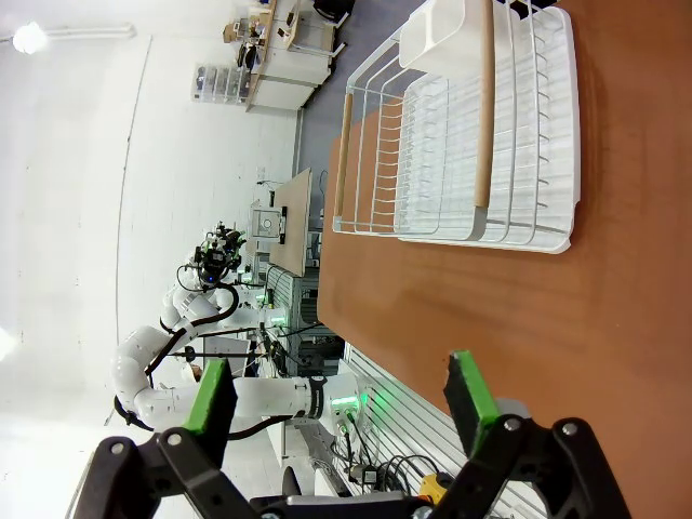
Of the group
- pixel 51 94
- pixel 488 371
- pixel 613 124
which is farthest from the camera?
pixel 51 94

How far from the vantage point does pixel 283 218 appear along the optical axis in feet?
8.719

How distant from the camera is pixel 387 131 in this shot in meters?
0.859

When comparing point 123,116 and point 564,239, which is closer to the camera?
point 564,239

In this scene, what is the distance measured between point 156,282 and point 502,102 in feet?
18.455

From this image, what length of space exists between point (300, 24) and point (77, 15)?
3.253 metres

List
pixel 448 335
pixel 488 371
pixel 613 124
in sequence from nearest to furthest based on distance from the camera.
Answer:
pixel 613 124, pixel 488 371, pixel 448 335

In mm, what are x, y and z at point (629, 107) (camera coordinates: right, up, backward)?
(295, 166, -307)

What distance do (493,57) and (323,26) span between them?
16.811ft

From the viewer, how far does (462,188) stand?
0.589 metres

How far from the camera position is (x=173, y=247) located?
208.26 inches

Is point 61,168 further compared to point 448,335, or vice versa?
point 61,168

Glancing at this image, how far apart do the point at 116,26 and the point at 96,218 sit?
286.2 centimetres

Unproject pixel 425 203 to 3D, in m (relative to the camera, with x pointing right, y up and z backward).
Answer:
(0.142, 0.113, -0.691)

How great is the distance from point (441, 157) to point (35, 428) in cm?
613.5

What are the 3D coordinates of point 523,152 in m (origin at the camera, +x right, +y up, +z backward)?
(0.232, 0.148, -0.461)

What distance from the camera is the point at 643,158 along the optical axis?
0.975ft

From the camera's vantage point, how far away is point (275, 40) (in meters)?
4.404

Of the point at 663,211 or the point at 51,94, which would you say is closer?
the point at 663,211

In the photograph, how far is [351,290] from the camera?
1000 mm

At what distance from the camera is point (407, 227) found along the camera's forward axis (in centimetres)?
74.8

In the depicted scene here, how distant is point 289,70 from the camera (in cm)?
479.8

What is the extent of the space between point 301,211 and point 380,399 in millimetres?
1438
